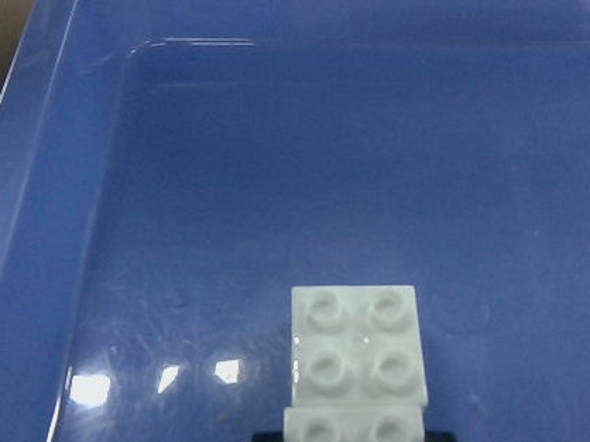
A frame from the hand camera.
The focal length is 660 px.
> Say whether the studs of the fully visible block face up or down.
Its studs face up.
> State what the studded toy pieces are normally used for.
They are normally snapped together to build things in play.
> Tell me the distance from the camera to the tray @ x=35, y=252.
0.184 metres
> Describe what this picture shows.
White studded toy blocks are seen from above against a shiny blue tray, with one at the bottom edge between dark gripper tips.
